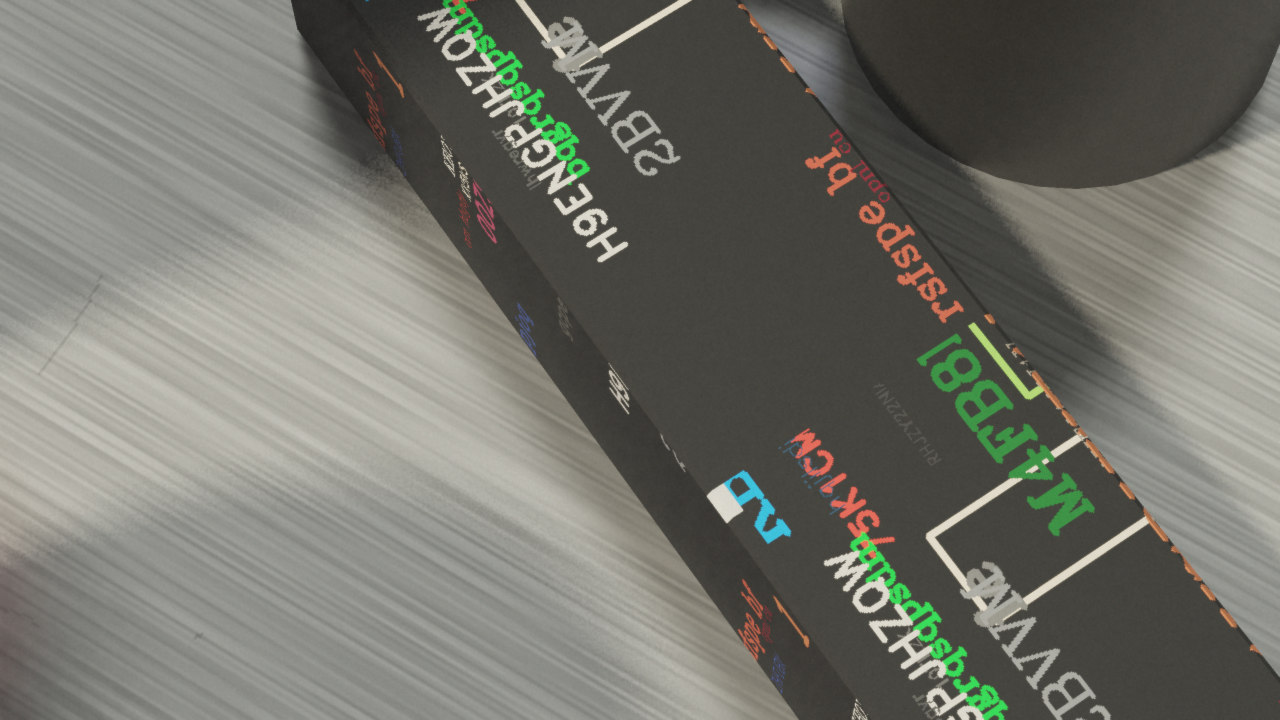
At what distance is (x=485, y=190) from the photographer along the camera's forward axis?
1.291 ft

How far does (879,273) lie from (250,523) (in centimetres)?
9.5

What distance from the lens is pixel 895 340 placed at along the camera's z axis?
0.384 meters

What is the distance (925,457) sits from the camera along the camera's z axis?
0.378m

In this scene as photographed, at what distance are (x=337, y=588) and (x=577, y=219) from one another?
0.206ft

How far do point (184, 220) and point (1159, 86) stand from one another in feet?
0.460

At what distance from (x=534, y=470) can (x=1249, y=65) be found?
0.115m

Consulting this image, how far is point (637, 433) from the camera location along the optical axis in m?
0.392

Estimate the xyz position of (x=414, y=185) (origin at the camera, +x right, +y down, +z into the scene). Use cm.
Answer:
(-3.3, -2.5, 43.1)

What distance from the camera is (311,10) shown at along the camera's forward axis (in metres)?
0.427

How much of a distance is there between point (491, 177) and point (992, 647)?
9.0 cm

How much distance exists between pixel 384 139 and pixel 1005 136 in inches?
3.51

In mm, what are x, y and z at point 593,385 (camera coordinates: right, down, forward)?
(-6, 3, 400)

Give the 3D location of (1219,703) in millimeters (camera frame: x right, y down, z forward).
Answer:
(71, 42, 365)

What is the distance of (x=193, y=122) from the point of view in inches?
17.28

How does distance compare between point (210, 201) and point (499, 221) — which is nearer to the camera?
point (499, 221)

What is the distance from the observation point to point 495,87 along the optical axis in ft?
1.309

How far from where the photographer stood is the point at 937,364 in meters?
0.383

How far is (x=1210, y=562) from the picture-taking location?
411mm

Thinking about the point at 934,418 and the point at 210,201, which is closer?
the point at 934,418
